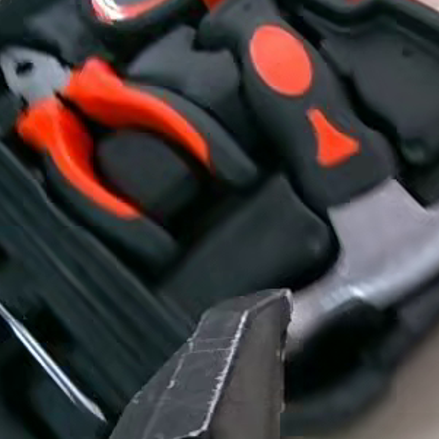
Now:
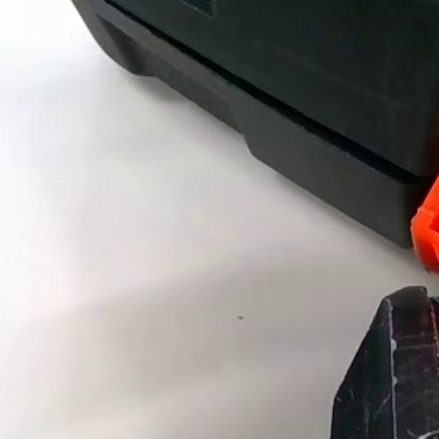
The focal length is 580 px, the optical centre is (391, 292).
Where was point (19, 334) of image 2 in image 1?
out of view
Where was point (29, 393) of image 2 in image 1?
out of view
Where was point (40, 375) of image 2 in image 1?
out of view
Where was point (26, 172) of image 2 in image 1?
out of view
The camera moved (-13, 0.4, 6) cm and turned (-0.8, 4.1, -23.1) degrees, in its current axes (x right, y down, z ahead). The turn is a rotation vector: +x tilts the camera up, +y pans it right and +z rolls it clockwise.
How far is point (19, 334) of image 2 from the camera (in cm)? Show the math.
Match in image 1: out of view, so can't triangulate
Depth by eye ≈ 10.1 cm
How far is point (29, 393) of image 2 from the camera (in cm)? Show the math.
Match in image 1: out of view, so can't triangulate
Depth by eye ≈ 9.7 cm
